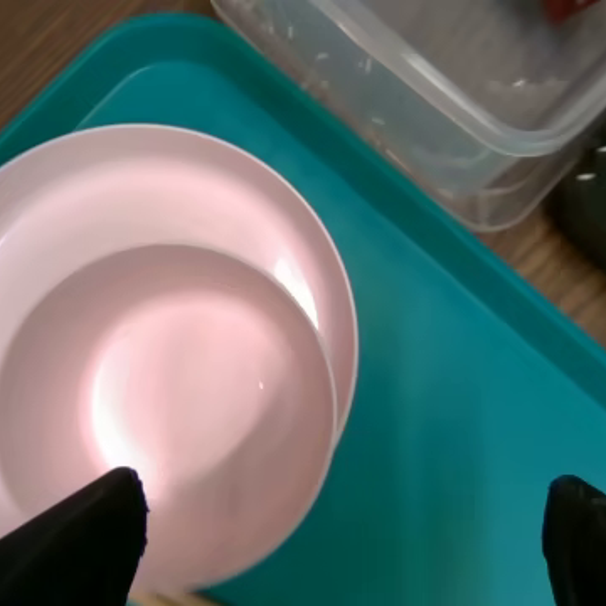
### tcp to the teal tray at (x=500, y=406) along the approach axis, how far
Use mm.
127 millimetres

### For alignment with the teal tray, what lateral step should the arm take? Use mm.
right by 69 millimetres

